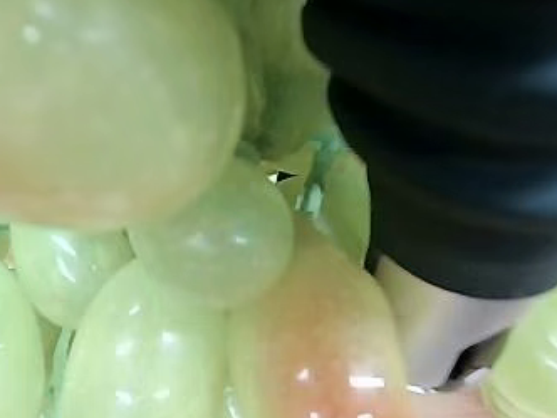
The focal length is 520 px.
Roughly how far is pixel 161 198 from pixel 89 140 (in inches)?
0.50

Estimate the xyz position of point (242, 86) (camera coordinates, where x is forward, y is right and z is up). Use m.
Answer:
(0.078, -0.005, 0.017)

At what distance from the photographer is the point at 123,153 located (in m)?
0.065

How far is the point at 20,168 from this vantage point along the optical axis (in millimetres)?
61

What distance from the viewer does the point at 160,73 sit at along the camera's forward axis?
66mm

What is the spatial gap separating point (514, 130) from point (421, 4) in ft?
0.048

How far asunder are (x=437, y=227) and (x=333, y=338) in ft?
0.067

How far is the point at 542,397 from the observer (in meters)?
0.103

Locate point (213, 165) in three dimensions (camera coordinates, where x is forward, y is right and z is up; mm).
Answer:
(75, -9, 6)

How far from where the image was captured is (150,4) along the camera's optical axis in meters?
0.065

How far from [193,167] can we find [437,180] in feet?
0.100

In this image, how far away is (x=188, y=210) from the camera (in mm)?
78

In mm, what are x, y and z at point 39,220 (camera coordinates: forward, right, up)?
(65, -31, -1)

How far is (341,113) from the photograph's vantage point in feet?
0.223

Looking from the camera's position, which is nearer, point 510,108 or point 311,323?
point 510,108

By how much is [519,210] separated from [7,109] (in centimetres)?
5.7

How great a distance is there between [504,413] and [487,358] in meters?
0.049

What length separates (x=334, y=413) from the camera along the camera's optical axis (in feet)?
0.228

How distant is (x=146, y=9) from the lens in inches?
2.55
